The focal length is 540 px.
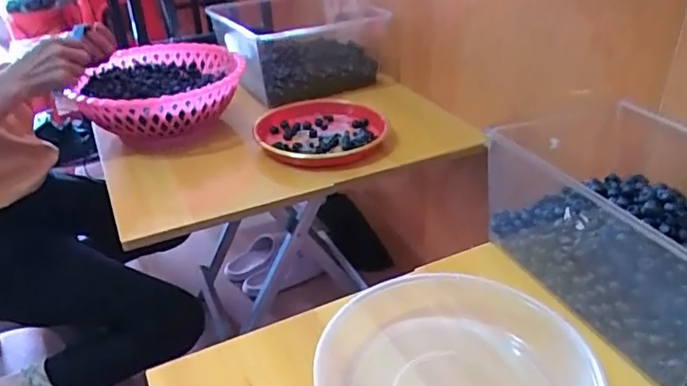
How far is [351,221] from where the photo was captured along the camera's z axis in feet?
5.06

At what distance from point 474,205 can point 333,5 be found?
0.74 metres

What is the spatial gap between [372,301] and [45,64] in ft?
2.03

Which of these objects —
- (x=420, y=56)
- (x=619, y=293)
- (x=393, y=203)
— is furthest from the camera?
(x=393, y=203)

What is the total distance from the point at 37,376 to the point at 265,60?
2.403 ft

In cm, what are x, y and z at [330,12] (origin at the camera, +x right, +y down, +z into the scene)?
(-4.1, -57.7, 174.2)

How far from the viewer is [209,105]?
0.90 metres

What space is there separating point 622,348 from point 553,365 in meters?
0.12

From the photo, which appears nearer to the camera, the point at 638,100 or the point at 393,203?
the point at 638,100

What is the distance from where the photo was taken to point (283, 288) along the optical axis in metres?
1.40

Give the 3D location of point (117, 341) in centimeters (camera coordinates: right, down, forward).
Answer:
(-41.1, 27.0, 98.7)

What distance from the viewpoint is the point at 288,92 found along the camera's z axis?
1.10m

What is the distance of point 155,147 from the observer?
90.4 cm

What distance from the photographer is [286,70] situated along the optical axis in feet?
3.88

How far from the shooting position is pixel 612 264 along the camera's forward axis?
1.732ft

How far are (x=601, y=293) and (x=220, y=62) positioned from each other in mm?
844

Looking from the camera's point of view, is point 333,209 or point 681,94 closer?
point 681,94

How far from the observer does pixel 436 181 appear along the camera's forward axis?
1458 mm

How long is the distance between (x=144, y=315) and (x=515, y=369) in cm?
73.7

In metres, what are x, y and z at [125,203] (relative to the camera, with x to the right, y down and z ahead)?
(-0.377, 0.018, 0.939)

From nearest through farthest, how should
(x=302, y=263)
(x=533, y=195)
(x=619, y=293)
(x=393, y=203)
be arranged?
(x=619, y=293) < (x=533, y=195) < (x=302, y=263) < (x=393, y=203)

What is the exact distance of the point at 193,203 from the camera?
93.1 centimetres
